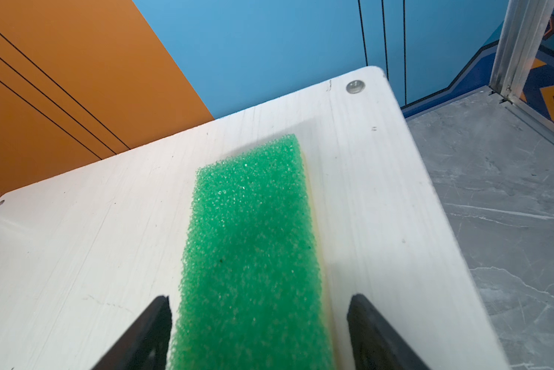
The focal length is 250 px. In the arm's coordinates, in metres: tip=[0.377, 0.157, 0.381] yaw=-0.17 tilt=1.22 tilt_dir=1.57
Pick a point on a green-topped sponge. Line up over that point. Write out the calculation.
Green-topped sponge: pixel (249, 258)
Going straight down, the gripper lands at: (267, 312)
Error right in the image: about -0.008 m
Error up in the image: about 0.021 m
Image right, in the arm's axes = (cos(yaw), sin(yaw)) = (cos(-0.17), sin(-0.17)) = (0.986, -0.169)
Image up, in the arm's axes = (-sin(yaw), cos(yaw)) = (0.169, 0.986)
Move = error right * image right + error up * image up = -0.008 * (0.986, -0.169) + 0.021 * (0.169, 0.986) = (-0.004, 0.022) m
Target = tip + move = (0.377, 0.157) + (-0.004, 0.022) = (0.373, 0.179) m
Distance to move = sqrt((-0.004)^2 + 0.022^2) = 0.022 m
Lined up to begin with (within 0.02 m)? 0.022 >= 0.02, so no
